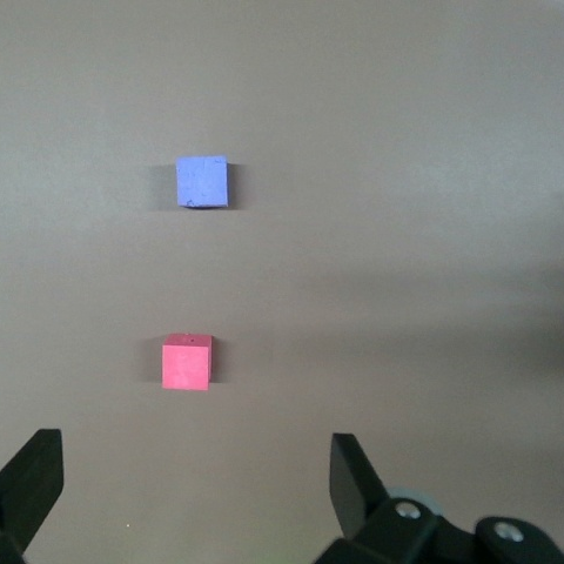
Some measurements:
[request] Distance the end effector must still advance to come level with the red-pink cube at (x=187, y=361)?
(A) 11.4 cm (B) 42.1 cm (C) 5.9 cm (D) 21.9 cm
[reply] B
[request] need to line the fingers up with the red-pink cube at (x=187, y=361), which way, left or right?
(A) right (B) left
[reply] B
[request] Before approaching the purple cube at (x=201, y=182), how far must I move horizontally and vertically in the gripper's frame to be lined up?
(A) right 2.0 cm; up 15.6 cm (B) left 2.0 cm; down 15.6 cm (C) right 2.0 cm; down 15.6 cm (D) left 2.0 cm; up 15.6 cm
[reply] D
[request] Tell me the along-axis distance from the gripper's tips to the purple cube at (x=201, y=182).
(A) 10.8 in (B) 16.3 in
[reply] B
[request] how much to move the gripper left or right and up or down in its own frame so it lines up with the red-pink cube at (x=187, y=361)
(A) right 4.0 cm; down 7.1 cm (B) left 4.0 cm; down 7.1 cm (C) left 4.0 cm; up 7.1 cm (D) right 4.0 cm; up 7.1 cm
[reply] B
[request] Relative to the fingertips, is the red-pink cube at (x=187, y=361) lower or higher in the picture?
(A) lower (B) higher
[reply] B
